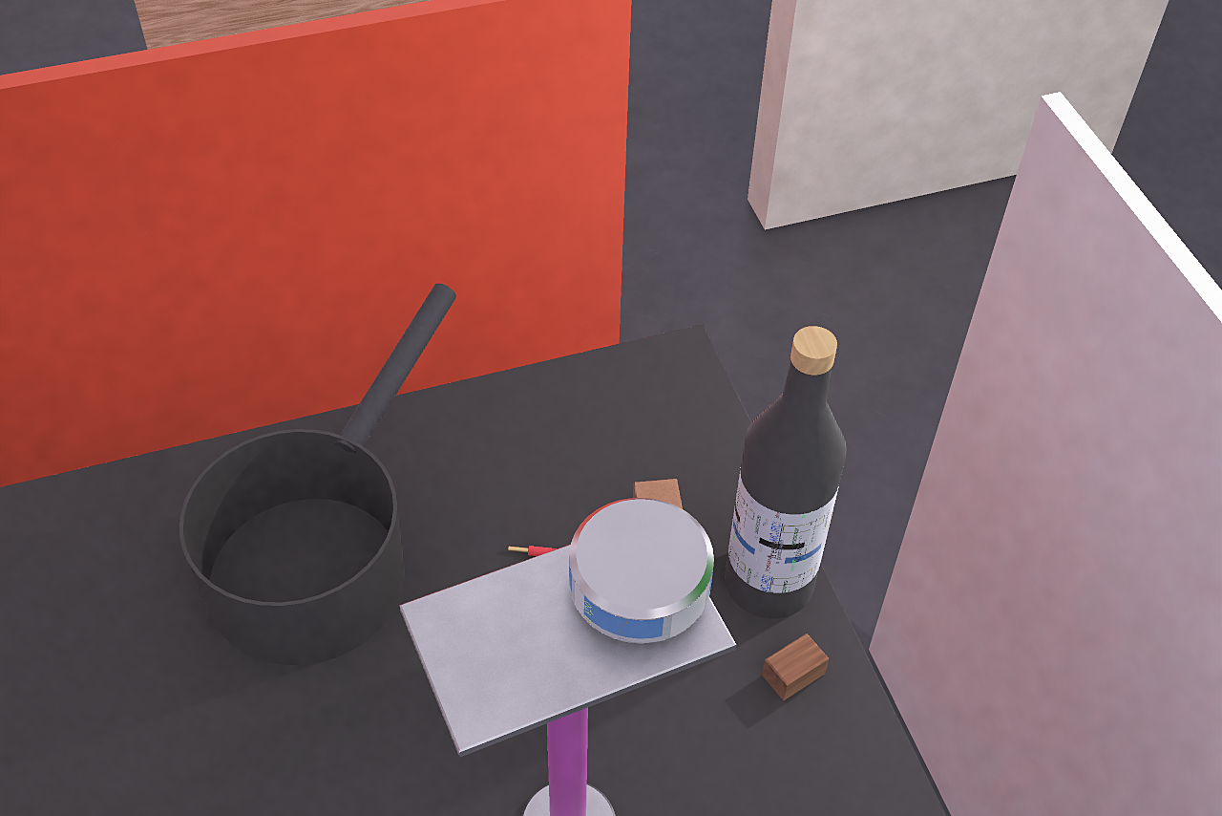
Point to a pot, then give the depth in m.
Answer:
(305, 526), 1.248 m

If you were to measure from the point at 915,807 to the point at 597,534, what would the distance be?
412mm

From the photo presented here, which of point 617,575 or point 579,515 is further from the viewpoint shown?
point 579,515

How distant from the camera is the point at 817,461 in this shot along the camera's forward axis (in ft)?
3.455

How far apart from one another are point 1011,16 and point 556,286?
1180 millimetres

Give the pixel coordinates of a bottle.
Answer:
[787,487]

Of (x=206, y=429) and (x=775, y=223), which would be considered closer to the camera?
(x=206, y=429)

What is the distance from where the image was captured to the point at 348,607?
112.9 centimetres

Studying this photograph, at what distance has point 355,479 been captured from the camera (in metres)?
1.229

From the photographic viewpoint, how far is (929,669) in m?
1.915

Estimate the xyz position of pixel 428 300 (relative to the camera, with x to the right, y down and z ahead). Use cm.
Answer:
(-15.9, -9.3, 125.9)

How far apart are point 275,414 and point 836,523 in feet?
3.089

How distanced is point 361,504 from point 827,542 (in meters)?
1.134

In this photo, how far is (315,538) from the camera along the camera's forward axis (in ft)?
4.071

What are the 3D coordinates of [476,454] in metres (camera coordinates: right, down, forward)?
(-0.121, 0.042, 1.306)

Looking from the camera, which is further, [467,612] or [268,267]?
[268,267]

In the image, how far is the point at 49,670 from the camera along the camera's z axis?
45.70 inches

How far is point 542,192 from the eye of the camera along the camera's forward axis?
1.586 meters

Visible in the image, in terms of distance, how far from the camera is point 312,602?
3.605 feet
